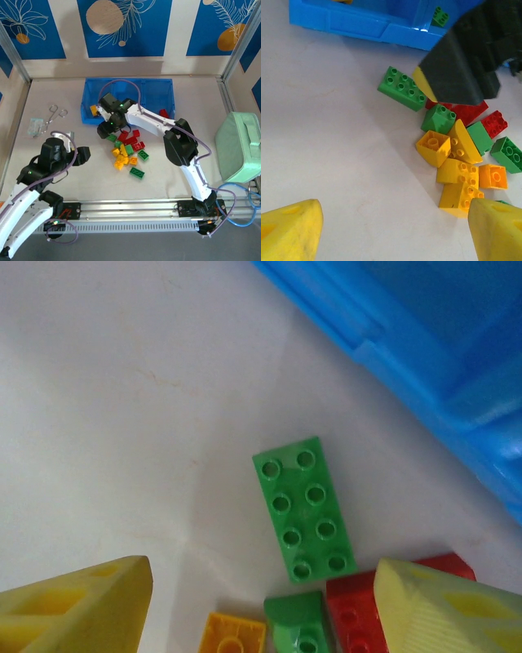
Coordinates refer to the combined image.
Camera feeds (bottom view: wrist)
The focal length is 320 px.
The approach-axis offset between the TCP and the green lego at [304, 509] is 2 in.
Aligning the TCP with the green lego at [304, 509] requires a shift to the right.
